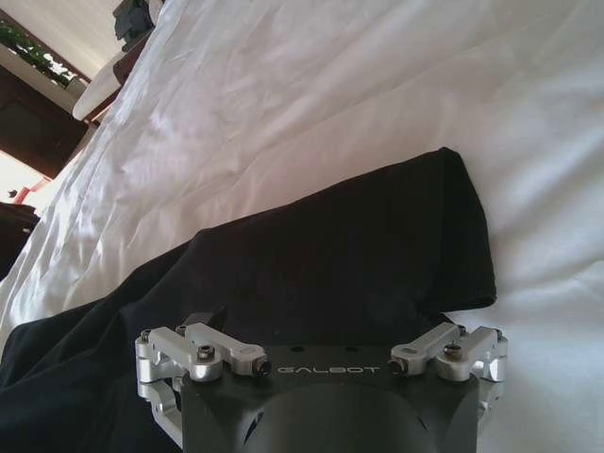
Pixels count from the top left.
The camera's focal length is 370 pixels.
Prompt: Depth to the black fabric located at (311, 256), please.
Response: ~22.4 cm

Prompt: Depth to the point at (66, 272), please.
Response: ~52.8 cm

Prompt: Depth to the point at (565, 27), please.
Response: ~22.5 cm

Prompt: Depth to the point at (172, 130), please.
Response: ~56.5 cm

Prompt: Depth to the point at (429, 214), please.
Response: ~19.2 cm

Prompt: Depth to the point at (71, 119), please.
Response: ~468.0 cm

